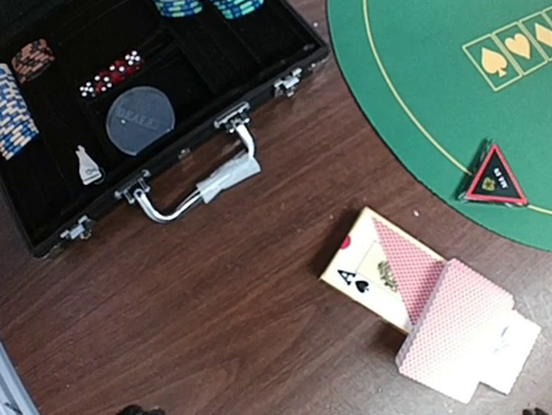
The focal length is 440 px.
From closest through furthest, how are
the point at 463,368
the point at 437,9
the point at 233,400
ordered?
the point at 463,368, the point at 233,400, the point at 437,9

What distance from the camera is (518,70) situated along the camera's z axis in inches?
14.96

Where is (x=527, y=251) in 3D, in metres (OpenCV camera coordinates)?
(0.223, 0.039, 0.342)

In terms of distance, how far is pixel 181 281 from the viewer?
1.114 feet

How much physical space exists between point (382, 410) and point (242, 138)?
0.801ft

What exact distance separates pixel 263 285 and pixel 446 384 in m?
0.160

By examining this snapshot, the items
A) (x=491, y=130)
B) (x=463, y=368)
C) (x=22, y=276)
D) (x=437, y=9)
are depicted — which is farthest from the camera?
(x=437, y=9)

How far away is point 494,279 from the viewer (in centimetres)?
33.7

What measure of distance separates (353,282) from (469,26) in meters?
0.289

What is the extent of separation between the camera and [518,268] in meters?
0.339

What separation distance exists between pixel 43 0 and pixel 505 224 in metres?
0.482

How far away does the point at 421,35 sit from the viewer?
387 millimetres

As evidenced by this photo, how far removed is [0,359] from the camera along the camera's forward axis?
351mm

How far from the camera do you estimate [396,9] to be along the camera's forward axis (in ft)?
1.293

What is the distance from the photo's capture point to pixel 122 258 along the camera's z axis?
1.128 ft

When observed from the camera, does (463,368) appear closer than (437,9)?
Yes

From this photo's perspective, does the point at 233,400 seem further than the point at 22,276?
No

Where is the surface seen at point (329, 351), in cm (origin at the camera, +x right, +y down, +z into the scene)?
(4.0, 11.2, 32.6)

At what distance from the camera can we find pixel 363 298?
0.315 metres

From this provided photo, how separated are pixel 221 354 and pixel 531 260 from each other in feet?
0.914

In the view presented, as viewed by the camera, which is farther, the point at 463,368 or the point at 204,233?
the point at 204,233

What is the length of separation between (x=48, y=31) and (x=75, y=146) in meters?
0.123

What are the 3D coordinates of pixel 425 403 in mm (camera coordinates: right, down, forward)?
(118, 160, 315)
